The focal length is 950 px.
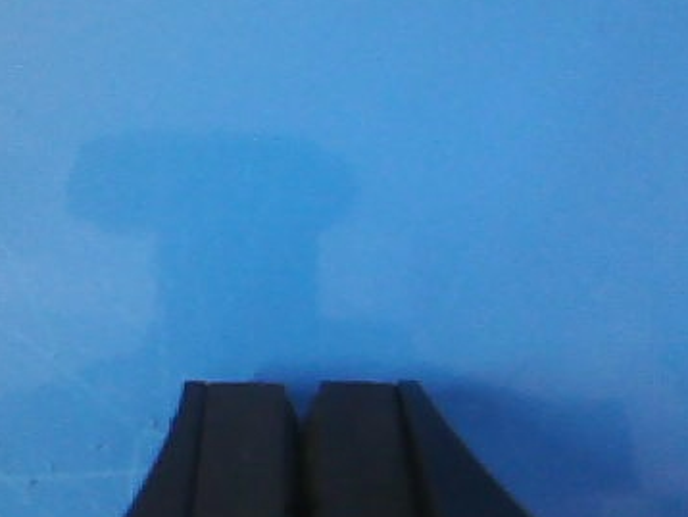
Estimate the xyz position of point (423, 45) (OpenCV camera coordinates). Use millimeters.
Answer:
(12, -32, 140)

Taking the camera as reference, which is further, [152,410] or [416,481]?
[152,410]

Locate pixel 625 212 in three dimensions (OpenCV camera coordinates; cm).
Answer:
(4.0, -0.7, 13.9)

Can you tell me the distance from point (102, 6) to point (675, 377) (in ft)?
0.319

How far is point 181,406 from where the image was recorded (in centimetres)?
11.1

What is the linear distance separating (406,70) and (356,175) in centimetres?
1.8

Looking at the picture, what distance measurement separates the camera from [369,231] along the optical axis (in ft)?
0.445

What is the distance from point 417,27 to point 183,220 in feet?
0.147

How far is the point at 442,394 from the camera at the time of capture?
0.438 ft

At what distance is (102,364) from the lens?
131 millimetres

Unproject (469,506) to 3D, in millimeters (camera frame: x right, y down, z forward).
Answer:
(11, 22, 88)

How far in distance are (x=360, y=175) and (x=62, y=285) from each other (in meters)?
0.045

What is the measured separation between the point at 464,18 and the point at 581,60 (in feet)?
0.060

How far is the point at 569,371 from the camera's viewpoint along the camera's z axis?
13.6 cm

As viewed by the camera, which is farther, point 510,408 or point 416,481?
point 510,408

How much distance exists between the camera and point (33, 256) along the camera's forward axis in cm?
13.2

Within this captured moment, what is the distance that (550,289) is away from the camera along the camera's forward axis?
13.7 centimetres

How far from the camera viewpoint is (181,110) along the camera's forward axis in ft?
0.446

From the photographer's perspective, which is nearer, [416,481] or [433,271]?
[416,481]

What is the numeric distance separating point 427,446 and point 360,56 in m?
0.063

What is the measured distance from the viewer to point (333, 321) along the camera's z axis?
13.3 cm
